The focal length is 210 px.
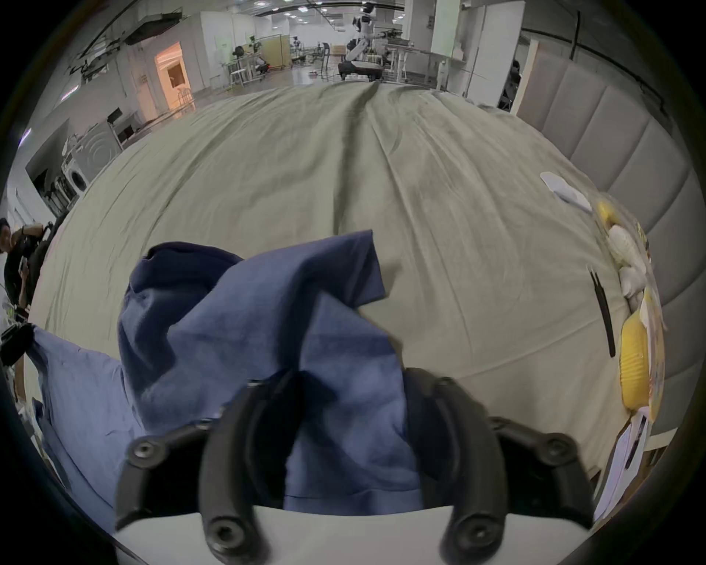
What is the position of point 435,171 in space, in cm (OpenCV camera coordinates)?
(8.5, -11.4, 18.6)

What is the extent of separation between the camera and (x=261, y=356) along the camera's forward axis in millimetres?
104

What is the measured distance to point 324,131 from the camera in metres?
0.22

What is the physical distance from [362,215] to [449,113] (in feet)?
1.23

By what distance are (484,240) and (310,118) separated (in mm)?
296

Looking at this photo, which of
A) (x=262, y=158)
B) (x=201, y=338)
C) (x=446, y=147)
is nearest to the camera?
(x=201, y=338)

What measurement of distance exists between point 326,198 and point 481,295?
13.8 centimetres

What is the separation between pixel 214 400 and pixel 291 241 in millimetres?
117

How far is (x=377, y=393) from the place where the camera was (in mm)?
102

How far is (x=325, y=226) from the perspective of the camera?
0.479 ft

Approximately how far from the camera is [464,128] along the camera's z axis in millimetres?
264

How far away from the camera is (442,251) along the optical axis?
14.0 cm

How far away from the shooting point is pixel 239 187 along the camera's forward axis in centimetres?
16.9

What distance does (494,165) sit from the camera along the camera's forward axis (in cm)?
20.8

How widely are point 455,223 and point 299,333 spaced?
0.14m

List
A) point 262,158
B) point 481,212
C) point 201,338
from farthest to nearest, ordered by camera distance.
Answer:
point 262,158, point 481,212, point 201,338

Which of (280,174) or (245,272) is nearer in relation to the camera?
(245,272)

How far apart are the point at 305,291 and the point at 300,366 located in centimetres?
4.4

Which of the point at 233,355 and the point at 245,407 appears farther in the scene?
the point at 233,355

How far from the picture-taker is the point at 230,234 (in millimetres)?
142

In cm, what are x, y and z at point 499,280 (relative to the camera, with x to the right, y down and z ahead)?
(10.8, -0.1, 13.1)

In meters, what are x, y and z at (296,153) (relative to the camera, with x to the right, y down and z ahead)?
(-0.062, -0.142, 0.195)

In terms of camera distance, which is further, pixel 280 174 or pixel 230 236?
pixel 280 174
